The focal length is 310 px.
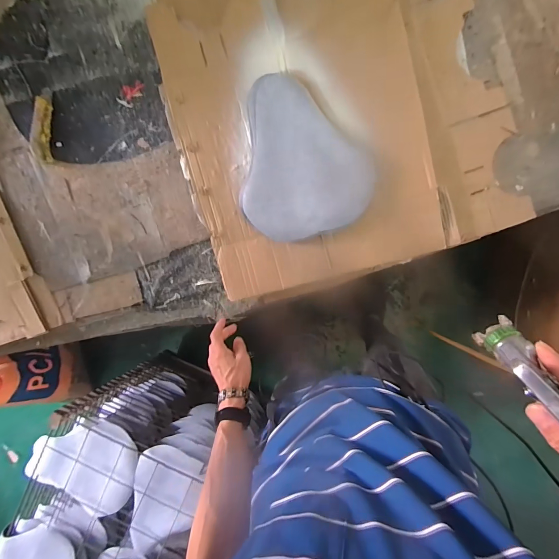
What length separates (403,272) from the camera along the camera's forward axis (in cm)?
138.7

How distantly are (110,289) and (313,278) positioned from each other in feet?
1.501

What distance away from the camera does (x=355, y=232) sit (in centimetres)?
64.0

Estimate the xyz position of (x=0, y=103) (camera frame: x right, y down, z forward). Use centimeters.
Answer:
(-58.6, -37.5, 71.9)

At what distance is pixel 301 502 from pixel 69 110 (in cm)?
82.6

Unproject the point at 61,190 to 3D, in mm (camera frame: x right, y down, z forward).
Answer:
(-462, -194, 720)

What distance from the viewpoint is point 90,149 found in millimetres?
701

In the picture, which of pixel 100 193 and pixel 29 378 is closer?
pixel 100 193

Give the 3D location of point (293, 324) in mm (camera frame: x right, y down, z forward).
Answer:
(72, 198, 1406)

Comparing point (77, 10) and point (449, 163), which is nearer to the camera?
point (449, 163)

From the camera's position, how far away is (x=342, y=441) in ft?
1.292

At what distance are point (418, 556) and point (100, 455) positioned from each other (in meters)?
0.921

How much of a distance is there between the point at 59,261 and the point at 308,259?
557 mm

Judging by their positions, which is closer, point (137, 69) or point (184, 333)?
point (137, 69)

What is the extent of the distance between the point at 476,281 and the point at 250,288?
1.228 metres

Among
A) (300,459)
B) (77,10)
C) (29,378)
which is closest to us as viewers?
(300,459)

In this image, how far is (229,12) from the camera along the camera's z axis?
24.82 inches

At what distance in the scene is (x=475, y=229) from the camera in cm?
62.4

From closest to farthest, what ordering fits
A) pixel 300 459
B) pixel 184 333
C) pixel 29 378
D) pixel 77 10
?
pixel 300 459 → pixel 77 10 → pixel 29 378 → pixel 184 333

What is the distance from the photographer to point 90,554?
944mm

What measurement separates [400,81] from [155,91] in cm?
50.6

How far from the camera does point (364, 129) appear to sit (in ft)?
1.996

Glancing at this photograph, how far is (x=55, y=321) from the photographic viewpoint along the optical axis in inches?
30.18
